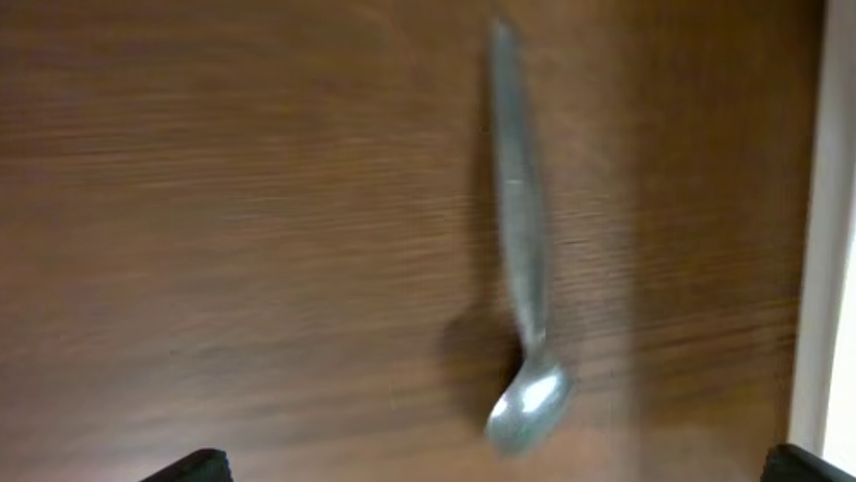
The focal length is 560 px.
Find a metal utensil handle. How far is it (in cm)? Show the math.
Pixel: (520, 194)
Edge pixels: (503, 24), (533, 345)
Size in pixels = sqrt((533 - 503)^2 + (345 - 24)^2) = 322 px
Real size: about 9.3 cm
Distance = focal length * real size / size in pixels = 560 * 9.3 / 322 = 16.2 cm
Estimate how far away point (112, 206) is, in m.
0.143
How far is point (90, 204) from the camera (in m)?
0.142
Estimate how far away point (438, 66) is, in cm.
14.6
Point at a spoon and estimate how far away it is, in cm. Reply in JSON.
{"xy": [527, 410], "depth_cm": 17.9}
